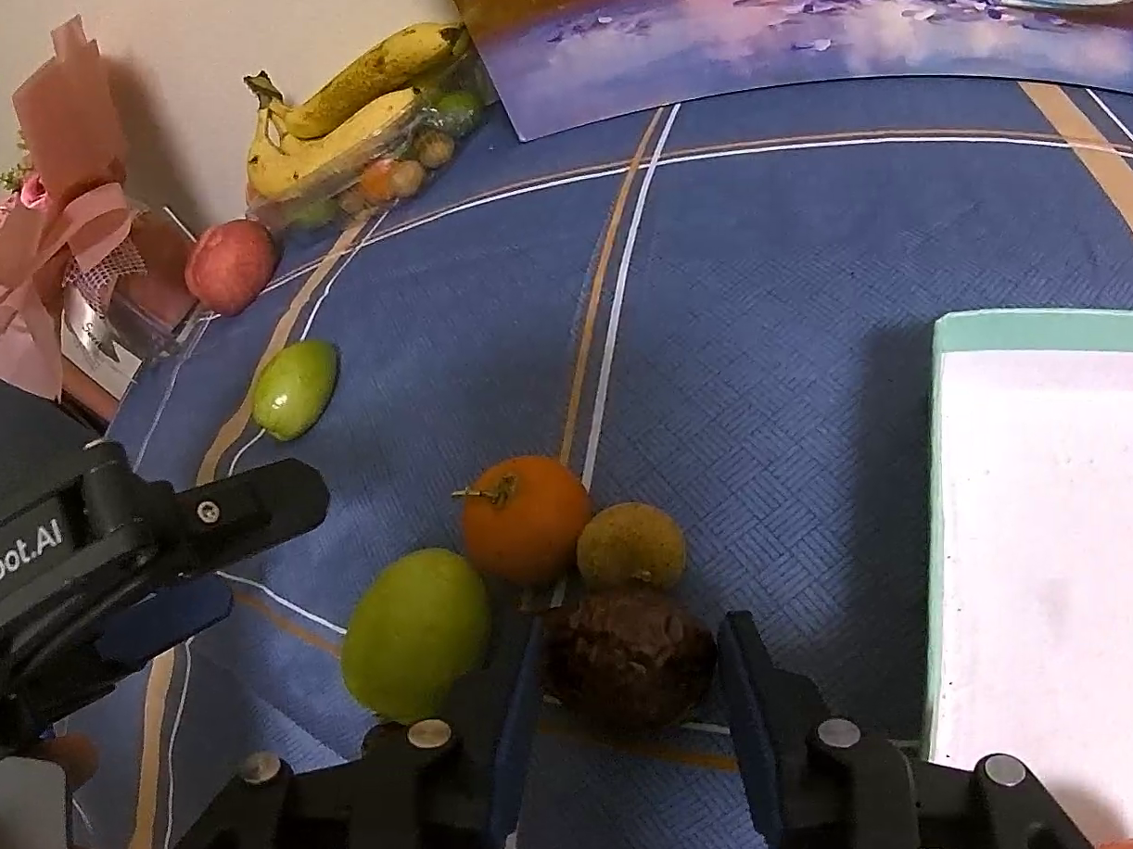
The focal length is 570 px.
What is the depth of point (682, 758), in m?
0.124
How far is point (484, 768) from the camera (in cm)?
7.3
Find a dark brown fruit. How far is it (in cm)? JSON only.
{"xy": [626, 657], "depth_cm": 11.5}
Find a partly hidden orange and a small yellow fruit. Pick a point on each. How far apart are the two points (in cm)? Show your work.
Partly hidden orange: at (528, 511), depth ~ 14.2 cm
Small yellow fruit: at (630, 540), depth ~ 13.5 cm
Offset in the image plane ~ 2.7 cm
Depth offset = 14.2 - 13.5 = 0.7 cm
Total distance = sqrt(offset in the image plane**2 + depth offset**2) = sqrt(2.7**2 + 0.7**2) = 2.8 cm
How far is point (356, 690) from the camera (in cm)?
13.4
